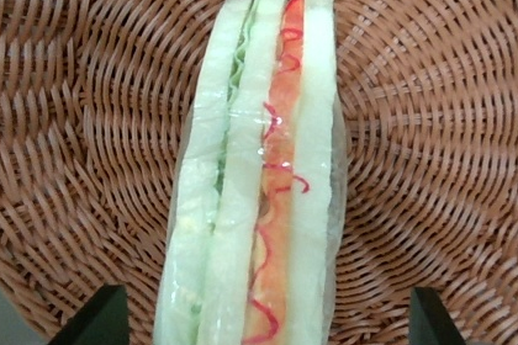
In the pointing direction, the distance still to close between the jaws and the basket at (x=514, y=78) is 6 cm.
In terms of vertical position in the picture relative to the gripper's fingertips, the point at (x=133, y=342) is further down.
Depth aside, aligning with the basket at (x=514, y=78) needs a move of 11 cm to the right and 7 cm up.
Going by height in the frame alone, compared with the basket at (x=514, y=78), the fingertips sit lower.
